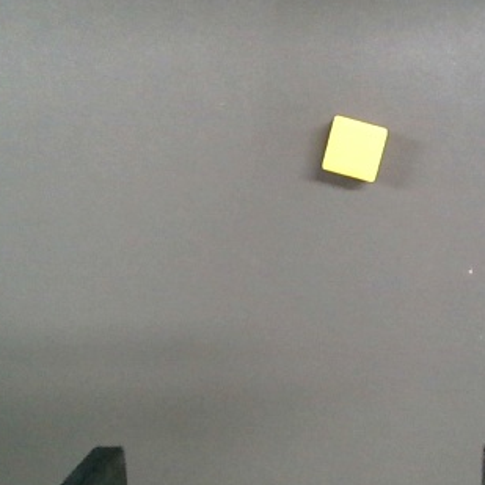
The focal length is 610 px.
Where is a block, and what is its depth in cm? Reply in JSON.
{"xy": [353, 153], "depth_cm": 55.3}
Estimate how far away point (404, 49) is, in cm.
58.3
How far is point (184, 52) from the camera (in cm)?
58.4
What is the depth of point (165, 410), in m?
0.649
